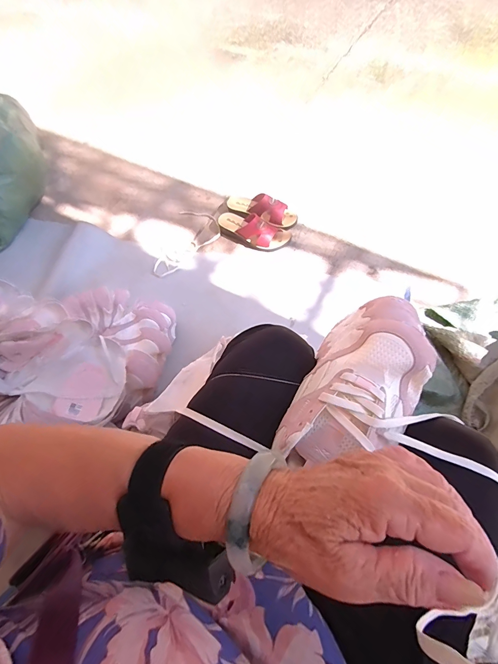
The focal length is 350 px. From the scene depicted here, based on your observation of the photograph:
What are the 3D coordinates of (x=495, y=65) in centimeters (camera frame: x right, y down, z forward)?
(96.2, -103.9, 136.8)

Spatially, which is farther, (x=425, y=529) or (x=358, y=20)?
(x=358, y=20)

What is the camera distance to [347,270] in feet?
3.25

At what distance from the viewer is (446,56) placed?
56.59 inches

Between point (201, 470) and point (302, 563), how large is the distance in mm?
71

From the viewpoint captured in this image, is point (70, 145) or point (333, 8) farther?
point (333, 8)

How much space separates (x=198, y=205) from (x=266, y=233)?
11.33 inches

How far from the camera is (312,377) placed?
0.38 m

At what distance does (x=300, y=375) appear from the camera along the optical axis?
15.54 inches

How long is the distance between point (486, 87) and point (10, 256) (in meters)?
1.79

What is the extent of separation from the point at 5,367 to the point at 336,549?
0.77 meters

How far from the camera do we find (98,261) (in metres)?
1.02

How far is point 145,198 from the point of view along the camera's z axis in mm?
1183

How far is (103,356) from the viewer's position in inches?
27.48

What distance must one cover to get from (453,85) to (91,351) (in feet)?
5.29

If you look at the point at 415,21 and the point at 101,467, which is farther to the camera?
the point at 415,21

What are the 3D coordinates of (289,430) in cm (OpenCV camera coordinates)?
(4.0, 9.8, 34.7)

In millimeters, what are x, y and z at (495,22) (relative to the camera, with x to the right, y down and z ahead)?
(1083, -1360, 1540)

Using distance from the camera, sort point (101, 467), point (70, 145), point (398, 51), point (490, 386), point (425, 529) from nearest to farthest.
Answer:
1. point (425, 529)
2. point (101, 467)
3. point (490, 386)
4. point (70, 145)
5. point (398, 51)

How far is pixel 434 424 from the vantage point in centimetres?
36.4

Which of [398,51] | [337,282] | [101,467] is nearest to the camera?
[101,467]

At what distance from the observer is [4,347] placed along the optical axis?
66.5cm

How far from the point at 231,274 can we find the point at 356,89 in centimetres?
104.1
